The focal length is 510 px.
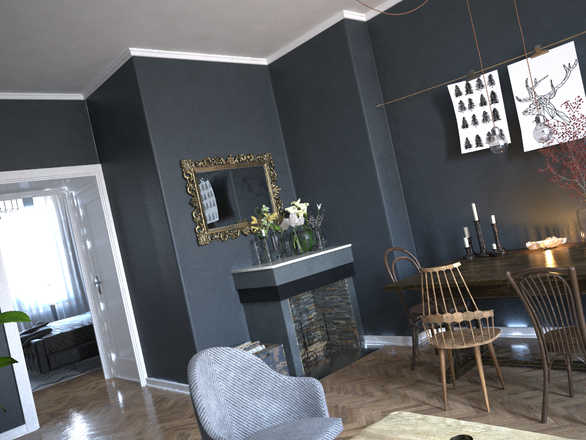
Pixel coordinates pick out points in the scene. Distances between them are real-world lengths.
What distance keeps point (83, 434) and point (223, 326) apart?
54.1 inches

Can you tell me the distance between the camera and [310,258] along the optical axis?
4486mm

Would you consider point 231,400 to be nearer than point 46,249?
Yes

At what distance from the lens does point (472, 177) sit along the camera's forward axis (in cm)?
416

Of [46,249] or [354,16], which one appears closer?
[354,16]

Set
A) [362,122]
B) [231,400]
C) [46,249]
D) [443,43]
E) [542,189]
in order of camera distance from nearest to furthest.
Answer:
[231,400]
[542,189]
[443,43]
[362,122]
[46,249]

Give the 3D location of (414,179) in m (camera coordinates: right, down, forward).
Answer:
(1.09, -0.44, 4.56)

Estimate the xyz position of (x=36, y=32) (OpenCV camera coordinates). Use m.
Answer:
(-1.83, -1.40, 3.63)

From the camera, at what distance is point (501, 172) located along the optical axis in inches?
157

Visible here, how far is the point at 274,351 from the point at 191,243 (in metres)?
1.17

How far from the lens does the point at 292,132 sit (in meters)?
5.18

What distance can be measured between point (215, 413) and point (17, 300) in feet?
25.4

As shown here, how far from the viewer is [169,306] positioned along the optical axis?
4524mm

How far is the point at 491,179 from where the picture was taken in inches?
159

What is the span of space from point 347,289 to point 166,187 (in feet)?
6.27

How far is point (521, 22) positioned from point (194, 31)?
2530 millimetres

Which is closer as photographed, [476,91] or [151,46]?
[476,91]

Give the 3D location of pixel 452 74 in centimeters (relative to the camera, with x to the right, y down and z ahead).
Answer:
(130, -125, 414)

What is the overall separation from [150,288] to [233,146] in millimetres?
1547

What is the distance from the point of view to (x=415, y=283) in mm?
3263

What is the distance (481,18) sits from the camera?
390 centimetres

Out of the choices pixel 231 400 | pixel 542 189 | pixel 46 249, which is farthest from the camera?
pixel 46 249

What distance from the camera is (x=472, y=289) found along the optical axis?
322cm
